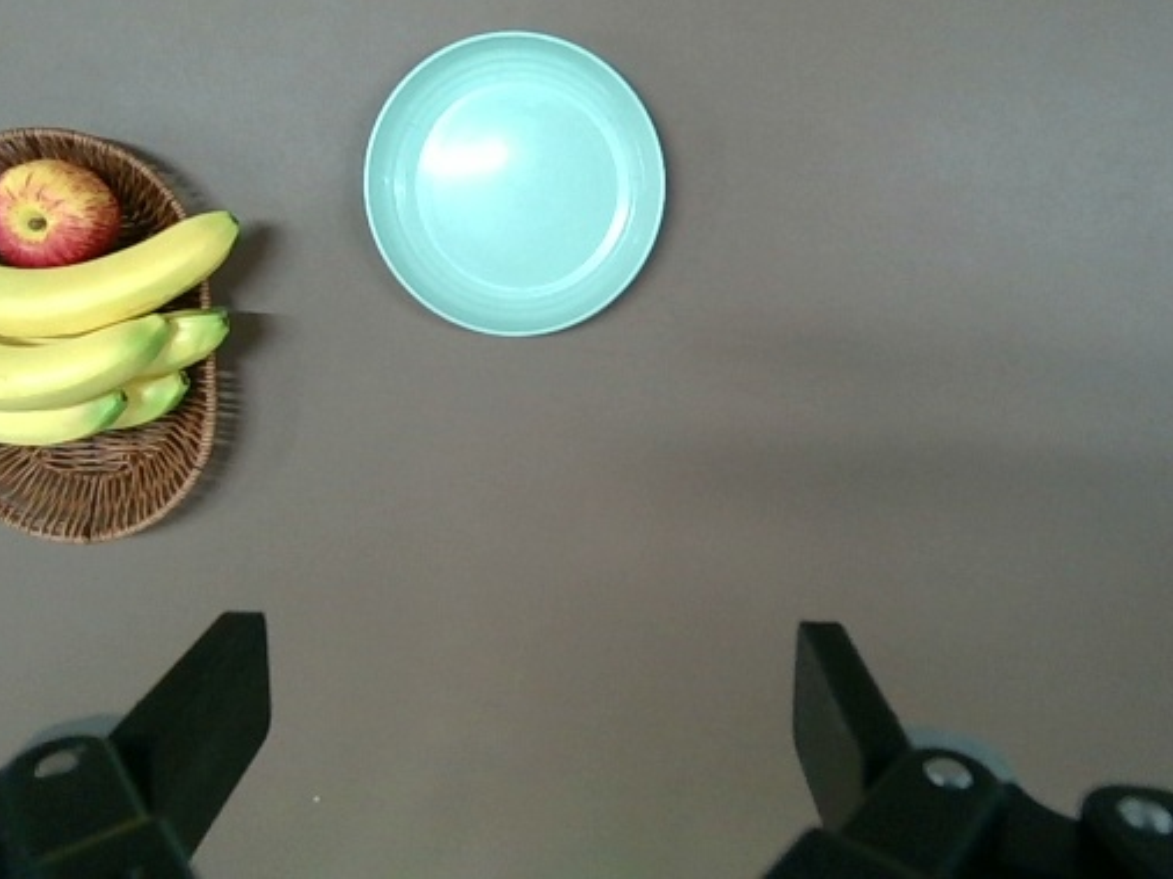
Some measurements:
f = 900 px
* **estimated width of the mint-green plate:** 20 centimetres.
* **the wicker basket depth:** 63 centimetres.
